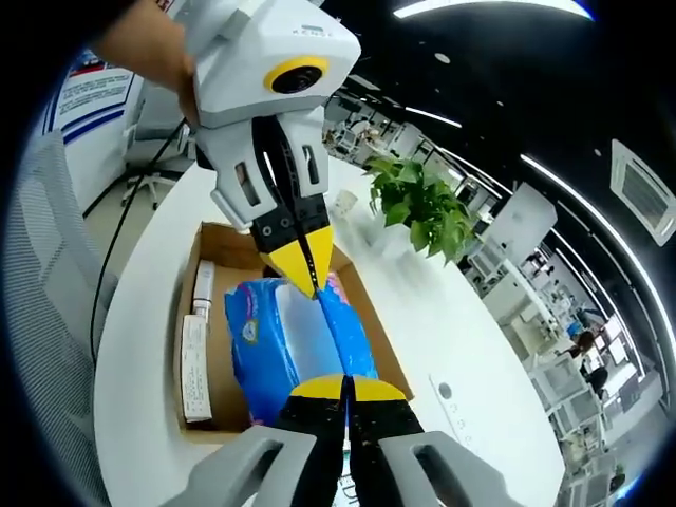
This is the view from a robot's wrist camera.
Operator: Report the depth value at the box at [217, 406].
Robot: around 19.4 cm
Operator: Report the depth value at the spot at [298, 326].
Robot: around 13.9 cm
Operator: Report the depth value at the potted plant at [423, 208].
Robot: around 55.6 cm
